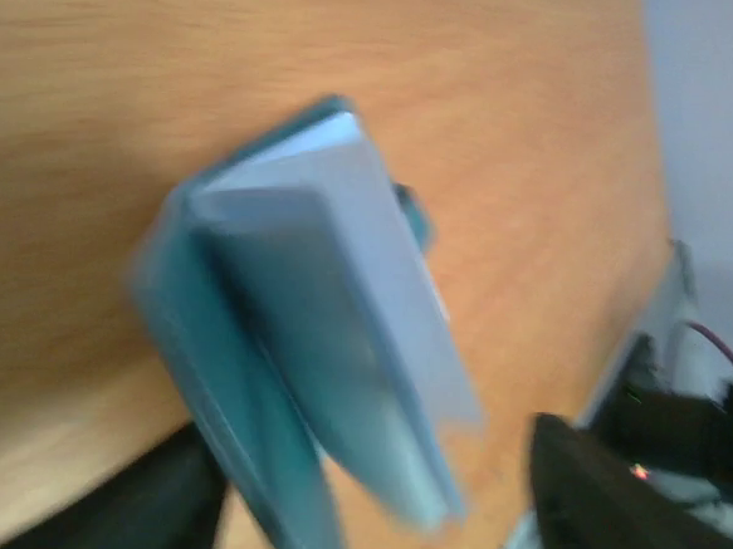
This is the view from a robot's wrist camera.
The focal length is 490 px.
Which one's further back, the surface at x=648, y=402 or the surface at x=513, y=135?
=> the surface at x=648, y=402
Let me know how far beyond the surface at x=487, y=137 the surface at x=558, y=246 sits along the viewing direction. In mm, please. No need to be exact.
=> 68 mm
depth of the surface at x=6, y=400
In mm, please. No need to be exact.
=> 112 mm
